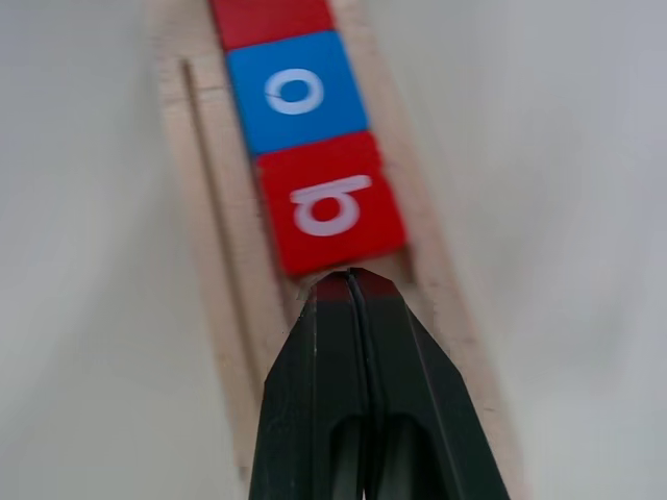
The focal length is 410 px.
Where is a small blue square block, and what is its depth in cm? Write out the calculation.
Pixel: (295, 88)
Opposite edges: (238, 104), (353, 77)
Span in the image = sqrt((353 - 238)^2 + (104 - 77)^2) = 118 px
Physical span ≈ 2.9 cm
Distance = focal length * physical span / span in the image = 410 * 2.9 / 118 = 10.1 cm
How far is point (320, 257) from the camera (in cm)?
9.2
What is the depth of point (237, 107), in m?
0.103
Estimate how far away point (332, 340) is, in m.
0.066
